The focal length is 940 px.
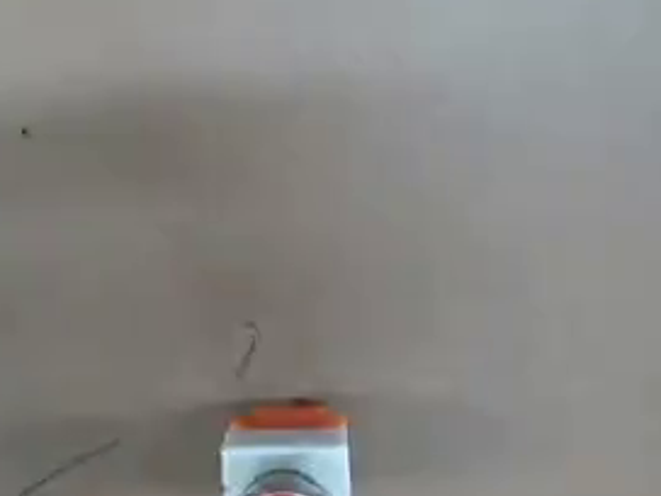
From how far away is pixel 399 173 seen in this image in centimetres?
30.3

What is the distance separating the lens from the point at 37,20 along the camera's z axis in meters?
0.29

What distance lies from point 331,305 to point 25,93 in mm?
117

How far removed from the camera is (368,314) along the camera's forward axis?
31.1 centimetres

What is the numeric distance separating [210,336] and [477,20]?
12.9 centimetres

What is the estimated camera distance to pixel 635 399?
316 mm

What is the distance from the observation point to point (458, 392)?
315 mm

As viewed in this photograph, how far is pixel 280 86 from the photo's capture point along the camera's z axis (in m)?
0.30

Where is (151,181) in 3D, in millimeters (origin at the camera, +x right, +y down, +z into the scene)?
(-57, -21, 303)

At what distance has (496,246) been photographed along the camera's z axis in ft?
1.01

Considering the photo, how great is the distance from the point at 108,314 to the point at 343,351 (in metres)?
0.08

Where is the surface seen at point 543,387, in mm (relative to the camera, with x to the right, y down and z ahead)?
(71, 47, 315)

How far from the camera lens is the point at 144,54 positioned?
297mm

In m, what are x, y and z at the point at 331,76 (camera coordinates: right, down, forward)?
(0.000, -0.051, 0.298)

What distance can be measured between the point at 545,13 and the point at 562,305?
9.0 cm

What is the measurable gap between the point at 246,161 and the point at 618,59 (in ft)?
0.39

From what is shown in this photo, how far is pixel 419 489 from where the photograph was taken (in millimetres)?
321
